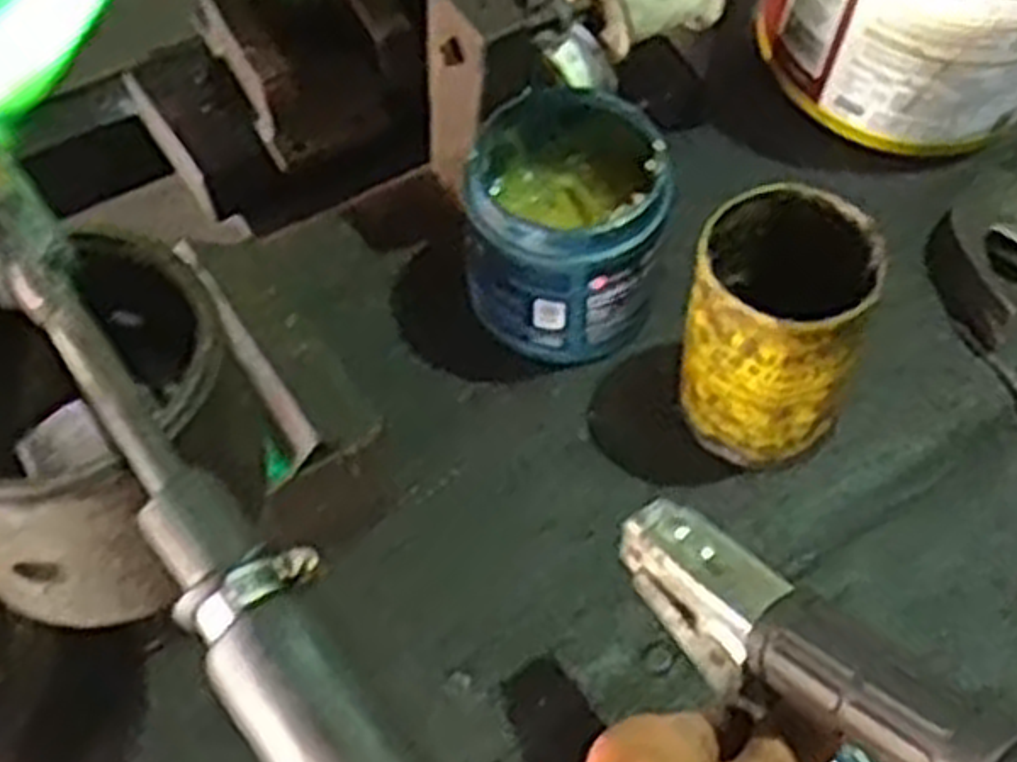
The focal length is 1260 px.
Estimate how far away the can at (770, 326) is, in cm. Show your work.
Edge pixels: (816, 187), (725, 460)
True size ≈ 12.7 cm
Apparent size = √((816 - 725)² + (460 - 187)²) = 288 px
Depth = focal length · true size / apparent size = 1260 · 12.7 / 288 = 55.6 cm
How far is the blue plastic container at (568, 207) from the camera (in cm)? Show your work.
Edge pixels: (566, 83), (566, 366)
True size ≈ 13.2 cm
Apparent size = 366 - 83 = 283 px
Depth = focal length · true size / apparent size = 1260 · 13.2 / 283 = 58.8 cm
